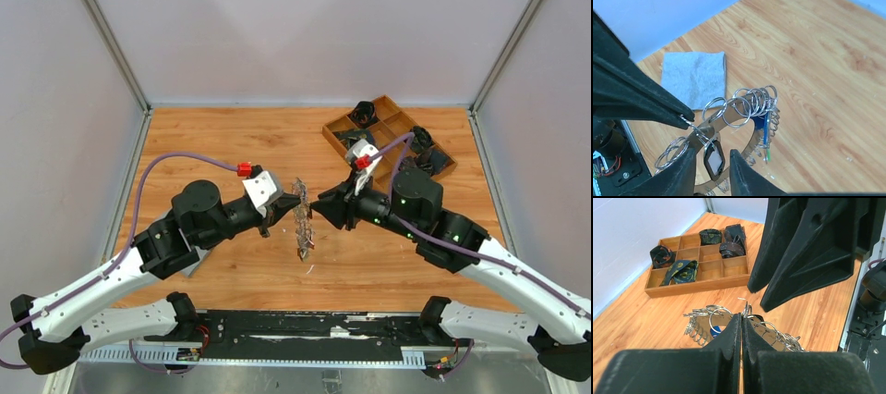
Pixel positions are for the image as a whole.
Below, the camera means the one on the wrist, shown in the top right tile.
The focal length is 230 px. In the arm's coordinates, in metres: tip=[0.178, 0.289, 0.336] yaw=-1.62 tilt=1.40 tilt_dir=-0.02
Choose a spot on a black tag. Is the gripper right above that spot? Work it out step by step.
Black tag: pixel (714, 159)
Going straight down, the gripper lands at: (719, 168)
Gap right in the picture ~ -0.003 m
Gap up in the picture ~ 0.004 m
Picture right, in the arm's axes = (cos(yaw), sin(yaw)) = (cos(-1.62), sin(-1.62)) = (-0.049, -0.999)
Picture up, in the arm's axes = (-sin(yaw), cos(yaw)) = (0.999, -0.049)
Move = gap right * picture right + gap up * picture up = -0.003 * (-0.049, -0.999) + 0.004 * (0.999, -0.049) = (0.004, 0.003) m
Goal = tip + move = (0.178, 0.289) + (0.004, 0.003) = (0.182, 0.292) m
Distance to move = sqrt(0.004**2 + 0.003**2) = 0.005 m
Lined up (within 0.02 m)? 0.005 < 0.02, so yes
